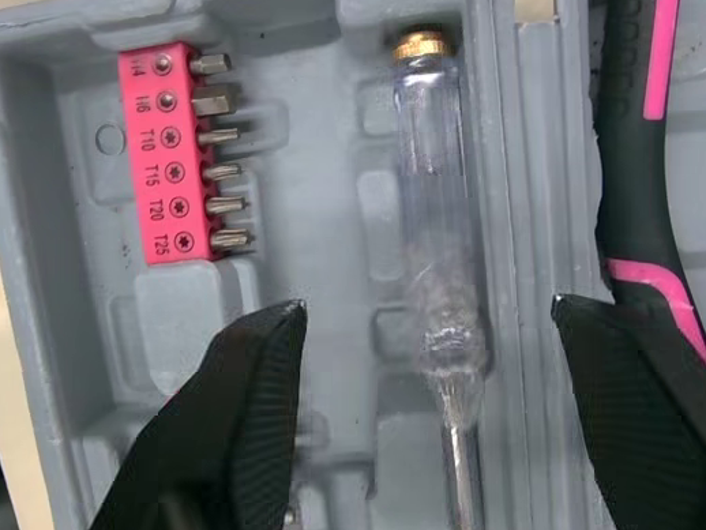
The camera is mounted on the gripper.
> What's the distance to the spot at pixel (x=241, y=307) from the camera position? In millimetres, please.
125 millimeters
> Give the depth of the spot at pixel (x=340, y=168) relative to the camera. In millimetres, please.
122 millimeters
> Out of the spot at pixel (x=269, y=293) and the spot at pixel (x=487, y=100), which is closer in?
the spot at pixel (x=487, y=100)
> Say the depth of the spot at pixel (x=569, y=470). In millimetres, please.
117 millimeters
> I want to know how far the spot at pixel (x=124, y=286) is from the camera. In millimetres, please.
141 millimeters
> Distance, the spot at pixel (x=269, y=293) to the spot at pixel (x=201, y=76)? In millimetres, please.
52 millimeters
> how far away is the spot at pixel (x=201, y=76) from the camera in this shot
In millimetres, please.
123 millimeters
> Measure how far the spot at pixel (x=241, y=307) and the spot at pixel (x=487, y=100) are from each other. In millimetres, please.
70 millimeters
